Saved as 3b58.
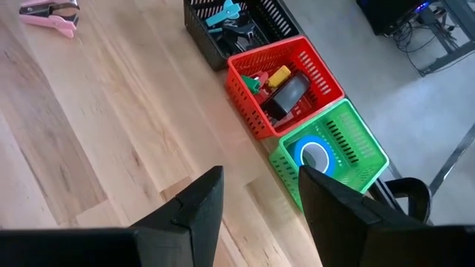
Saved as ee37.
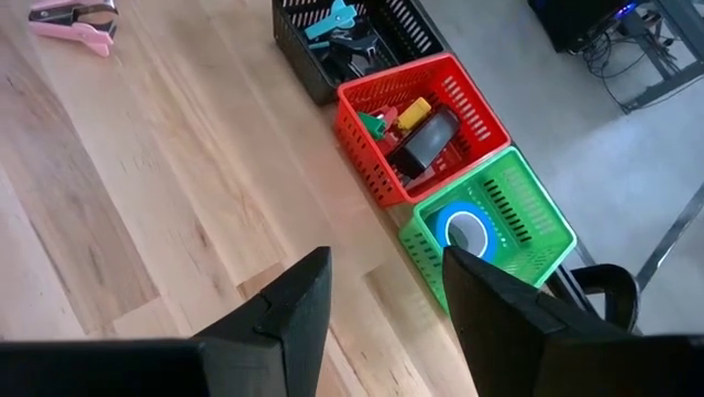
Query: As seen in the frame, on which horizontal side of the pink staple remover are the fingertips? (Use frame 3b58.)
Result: right
